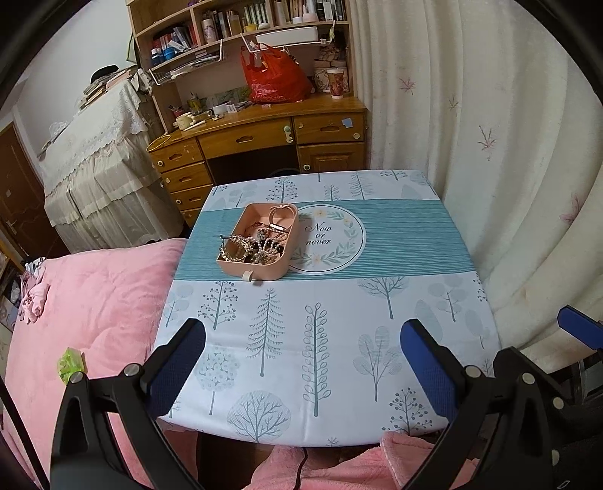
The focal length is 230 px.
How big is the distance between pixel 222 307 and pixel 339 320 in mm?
220

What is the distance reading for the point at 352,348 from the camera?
342mm

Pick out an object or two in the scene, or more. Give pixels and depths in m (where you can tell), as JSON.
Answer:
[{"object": "red bag", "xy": [275, 75], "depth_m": 0.863}, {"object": "pink bed", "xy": [94, 302]}, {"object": "round emblem", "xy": [328, 241], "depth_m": 0.487}, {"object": "tabletop", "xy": [377, 302], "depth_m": 0.385}, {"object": "pink box", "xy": [260, 241], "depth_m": 0.484}, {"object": "desk", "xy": [264, 132], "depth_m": 0.997}]

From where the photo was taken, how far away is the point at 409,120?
1.991 ft

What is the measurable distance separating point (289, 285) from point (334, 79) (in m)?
1.096

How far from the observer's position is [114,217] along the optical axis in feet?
3.995

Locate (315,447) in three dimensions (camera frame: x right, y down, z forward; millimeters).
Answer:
(23, 293, 264)

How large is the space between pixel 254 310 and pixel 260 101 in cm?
113.1

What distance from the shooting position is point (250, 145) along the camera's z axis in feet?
3.441

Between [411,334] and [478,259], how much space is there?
453 millimetres

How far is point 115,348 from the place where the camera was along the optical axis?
0.511 m

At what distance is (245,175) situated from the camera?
152.9cm

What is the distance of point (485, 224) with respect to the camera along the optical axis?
1.142 ft

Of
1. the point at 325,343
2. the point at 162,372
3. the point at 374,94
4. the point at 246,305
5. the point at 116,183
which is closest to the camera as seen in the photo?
the point at 162,372

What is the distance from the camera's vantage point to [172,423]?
0.930ft

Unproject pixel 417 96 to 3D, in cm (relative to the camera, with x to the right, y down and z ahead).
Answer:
(36.0, -49.1, 52.4)

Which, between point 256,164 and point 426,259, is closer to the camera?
point 426,259

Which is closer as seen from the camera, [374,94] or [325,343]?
[325,343]
